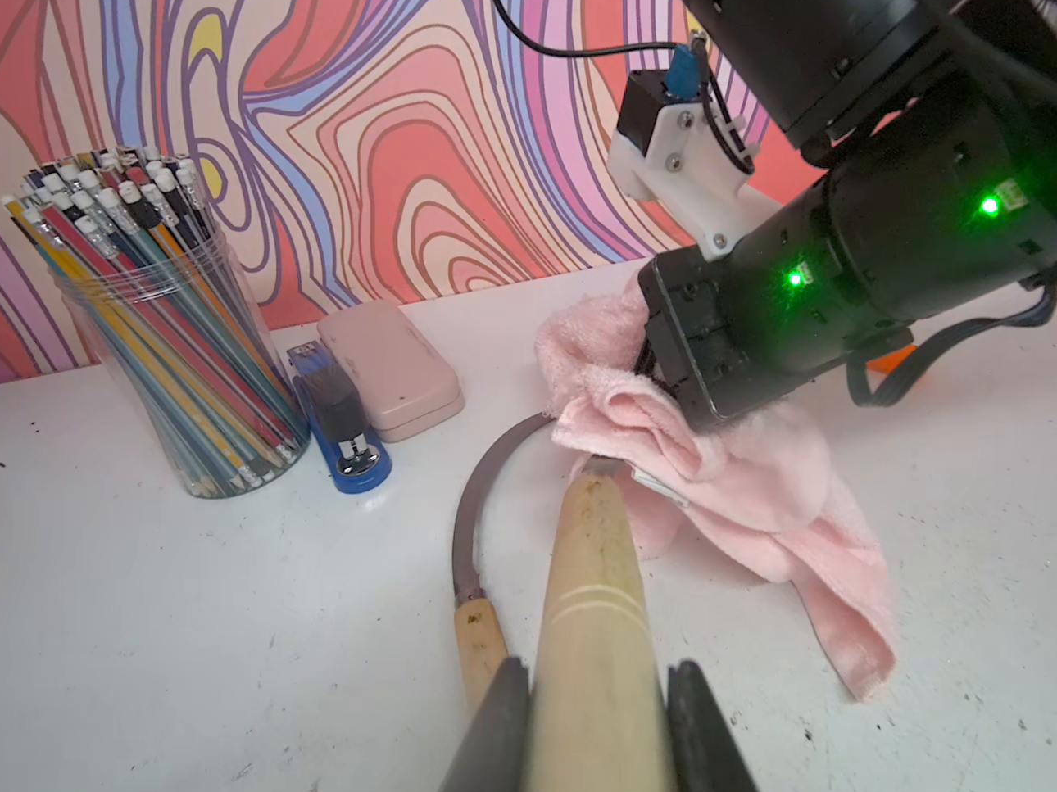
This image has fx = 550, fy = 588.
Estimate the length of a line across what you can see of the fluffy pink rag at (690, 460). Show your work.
Real span ≈ 23.2 cm
Edge pixels: (536, 343), (892, 613)
Apparent span = √((892 - 536)² + (613 - 343)²) = 447 px
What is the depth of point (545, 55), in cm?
52.9
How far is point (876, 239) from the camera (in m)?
0.164
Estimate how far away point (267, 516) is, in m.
0.349
